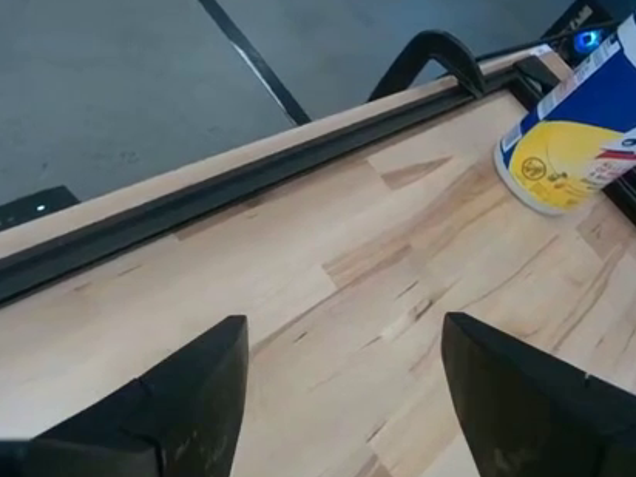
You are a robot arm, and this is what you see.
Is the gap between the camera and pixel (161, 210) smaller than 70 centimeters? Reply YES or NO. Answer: YES.
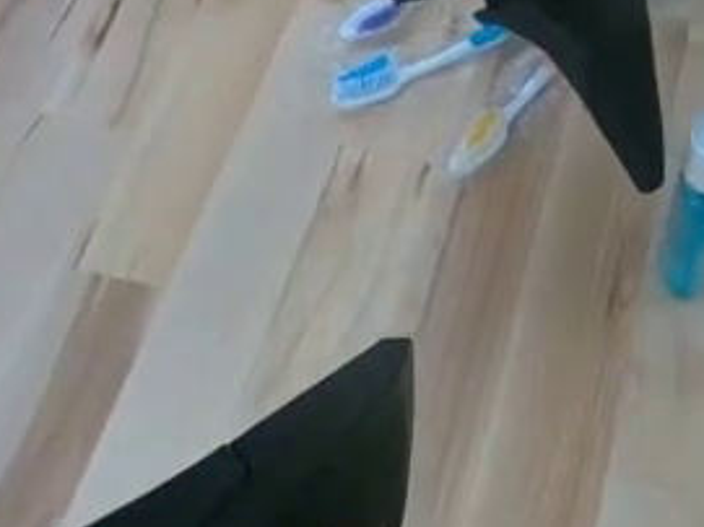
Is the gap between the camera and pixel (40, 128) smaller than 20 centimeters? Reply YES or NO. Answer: NO.
